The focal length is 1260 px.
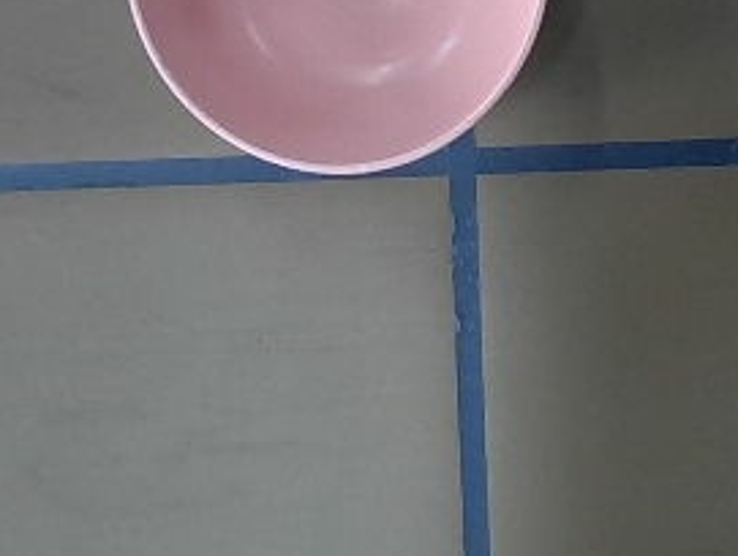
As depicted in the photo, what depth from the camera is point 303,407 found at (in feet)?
1.574

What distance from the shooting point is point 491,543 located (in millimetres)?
479

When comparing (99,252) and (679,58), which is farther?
(99,252)

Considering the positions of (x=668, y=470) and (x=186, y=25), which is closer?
(x=186, y=25)

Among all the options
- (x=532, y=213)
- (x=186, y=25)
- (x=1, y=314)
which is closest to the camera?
(x=186, y=25)

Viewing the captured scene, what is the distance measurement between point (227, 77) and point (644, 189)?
0.500ft

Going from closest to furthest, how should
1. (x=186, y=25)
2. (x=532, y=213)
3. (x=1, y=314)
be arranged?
(x=186, y=25) < (x=532, y=213) < (x=1, y=314)

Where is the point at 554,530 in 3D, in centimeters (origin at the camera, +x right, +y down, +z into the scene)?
(7.0, 9.6, 47.4)

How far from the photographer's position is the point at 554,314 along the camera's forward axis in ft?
1.515

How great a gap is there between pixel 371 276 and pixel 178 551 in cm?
13.2

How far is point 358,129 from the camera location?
424 mm

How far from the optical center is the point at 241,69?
435mm

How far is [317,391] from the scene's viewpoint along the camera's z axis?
47.8 cm

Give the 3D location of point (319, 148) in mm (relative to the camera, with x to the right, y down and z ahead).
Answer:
(-16, -42, 413)

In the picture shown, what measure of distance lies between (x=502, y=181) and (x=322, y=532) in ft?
0.497

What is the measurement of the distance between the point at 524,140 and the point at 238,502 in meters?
0.176

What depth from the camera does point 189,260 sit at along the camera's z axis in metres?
0.476

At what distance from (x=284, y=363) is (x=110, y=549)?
0.334ft

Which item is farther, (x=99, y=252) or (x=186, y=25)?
(x=99, y=252)

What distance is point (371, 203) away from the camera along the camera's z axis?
18.27 inches

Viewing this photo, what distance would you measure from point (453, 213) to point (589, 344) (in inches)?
2.76

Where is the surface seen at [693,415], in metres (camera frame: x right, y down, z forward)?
(0.121, 0.051, 0.461)

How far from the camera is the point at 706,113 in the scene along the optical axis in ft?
1.454
